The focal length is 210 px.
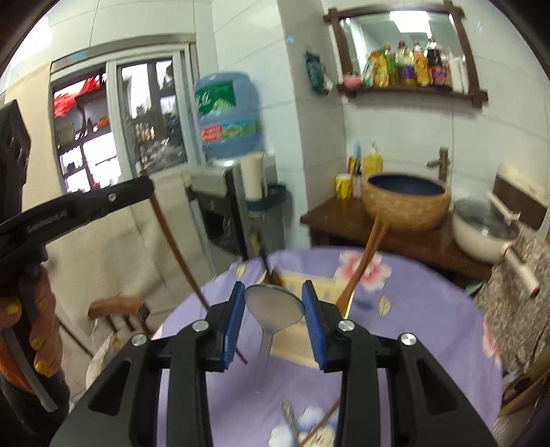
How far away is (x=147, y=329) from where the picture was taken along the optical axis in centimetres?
52.3

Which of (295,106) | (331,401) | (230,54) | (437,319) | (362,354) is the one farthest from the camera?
(230,54)

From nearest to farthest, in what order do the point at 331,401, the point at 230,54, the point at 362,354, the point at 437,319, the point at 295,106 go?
the point at 362,354, the point at 331,401, the point at 437,319, the point at 295,106, the point at 230,54

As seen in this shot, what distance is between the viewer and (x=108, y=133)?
723mm

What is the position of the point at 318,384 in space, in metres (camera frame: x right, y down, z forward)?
(0.075, 0.258, 0.285)

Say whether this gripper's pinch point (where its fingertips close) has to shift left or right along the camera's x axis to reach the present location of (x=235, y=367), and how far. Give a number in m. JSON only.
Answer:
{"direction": "left", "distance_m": 0.074}

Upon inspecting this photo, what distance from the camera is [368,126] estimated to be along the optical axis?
91.2 centimetres

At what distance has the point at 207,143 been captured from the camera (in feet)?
2.67

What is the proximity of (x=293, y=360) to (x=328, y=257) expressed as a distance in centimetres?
32.7

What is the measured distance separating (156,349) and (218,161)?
0.91 m

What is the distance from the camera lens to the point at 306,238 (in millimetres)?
1015

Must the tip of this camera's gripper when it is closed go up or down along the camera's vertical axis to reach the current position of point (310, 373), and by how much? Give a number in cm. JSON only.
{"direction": "down", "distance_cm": 21.1}

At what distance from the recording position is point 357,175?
96.7 cm

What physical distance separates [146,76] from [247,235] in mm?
1026

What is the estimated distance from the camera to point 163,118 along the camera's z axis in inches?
35.31

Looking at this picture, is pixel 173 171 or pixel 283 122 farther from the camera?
pixel 173 171

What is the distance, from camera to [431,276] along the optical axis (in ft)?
1.42

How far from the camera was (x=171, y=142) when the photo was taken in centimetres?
95.4

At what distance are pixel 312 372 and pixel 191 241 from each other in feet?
3.15

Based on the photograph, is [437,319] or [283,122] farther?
[283,122]

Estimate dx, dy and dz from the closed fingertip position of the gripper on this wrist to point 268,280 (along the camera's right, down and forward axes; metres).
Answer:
(-0.010, 0.038, 0.199)

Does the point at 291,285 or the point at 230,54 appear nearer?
the point at 291,285

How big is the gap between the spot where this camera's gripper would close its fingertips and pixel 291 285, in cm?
21.2

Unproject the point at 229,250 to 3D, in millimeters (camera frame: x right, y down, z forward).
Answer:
(-221, 86, 1023)

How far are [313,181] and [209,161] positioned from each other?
53.9cm

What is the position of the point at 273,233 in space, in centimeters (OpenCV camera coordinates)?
(-0.4, 0.3, 106.8)

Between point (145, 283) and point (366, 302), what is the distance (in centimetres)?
102.0
